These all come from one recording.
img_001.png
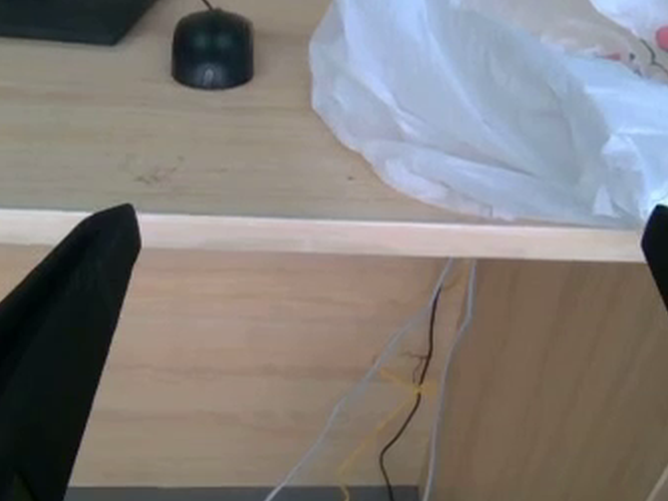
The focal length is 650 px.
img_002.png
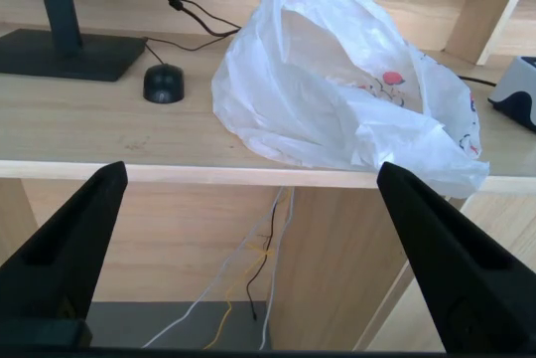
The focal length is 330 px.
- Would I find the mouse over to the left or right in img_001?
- left
